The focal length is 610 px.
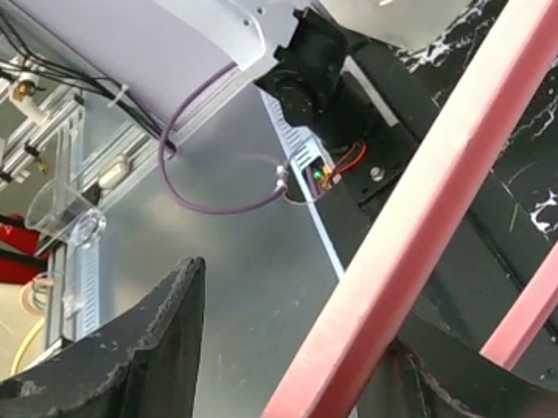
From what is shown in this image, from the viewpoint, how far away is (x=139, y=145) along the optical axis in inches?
39.36

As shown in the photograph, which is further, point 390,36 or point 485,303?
point 390,36

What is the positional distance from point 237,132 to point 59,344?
1.247ft

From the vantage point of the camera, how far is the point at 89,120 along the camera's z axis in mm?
1226

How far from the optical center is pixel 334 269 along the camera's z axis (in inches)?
22.81

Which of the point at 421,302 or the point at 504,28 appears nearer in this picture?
the point at 504,28

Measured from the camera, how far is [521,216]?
0.486 metres

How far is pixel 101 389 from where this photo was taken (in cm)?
7.4

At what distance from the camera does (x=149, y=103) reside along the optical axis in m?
0.913

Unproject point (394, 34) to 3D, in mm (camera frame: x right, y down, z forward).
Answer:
(128, -193, 670)

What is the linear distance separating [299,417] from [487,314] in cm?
40.4

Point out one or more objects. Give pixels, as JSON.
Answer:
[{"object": "hanger", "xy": [477, 129]}]

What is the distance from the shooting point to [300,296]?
1.943 ft

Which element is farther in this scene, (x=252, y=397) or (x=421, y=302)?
(x=252, y=397)

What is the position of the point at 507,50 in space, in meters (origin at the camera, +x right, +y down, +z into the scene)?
(0.035, -0.025, 0.093)

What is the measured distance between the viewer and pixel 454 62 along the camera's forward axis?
0.625 metres

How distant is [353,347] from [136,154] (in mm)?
951

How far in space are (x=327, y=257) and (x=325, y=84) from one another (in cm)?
16.5
